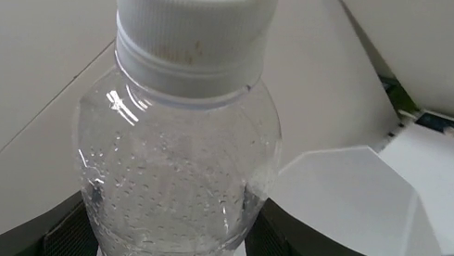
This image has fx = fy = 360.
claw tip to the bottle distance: 6.4 centimeters.
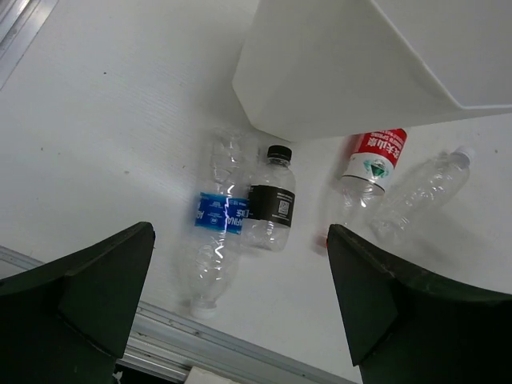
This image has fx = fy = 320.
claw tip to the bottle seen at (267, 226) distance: 23.0 centimeters.
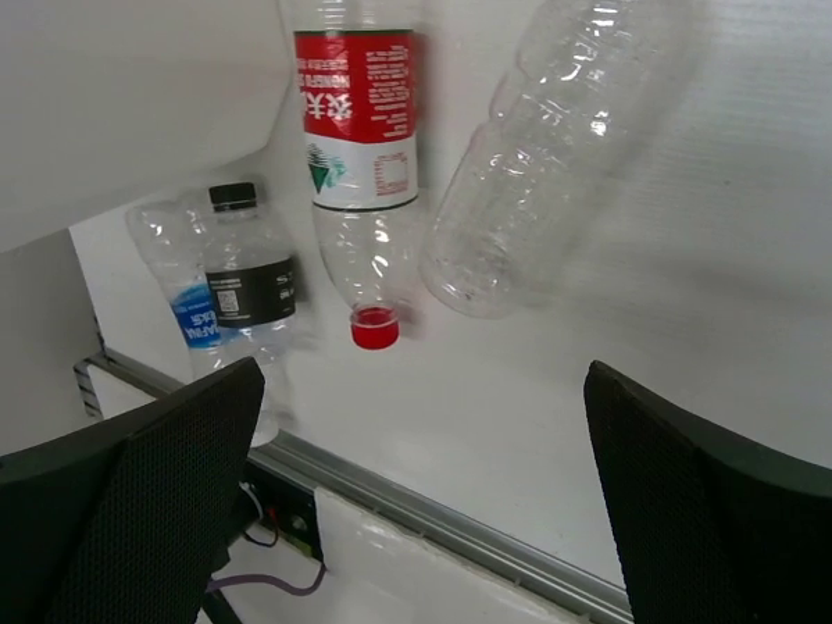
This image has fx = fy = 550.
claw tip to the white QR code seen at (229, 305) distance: 28.8 centimeters.
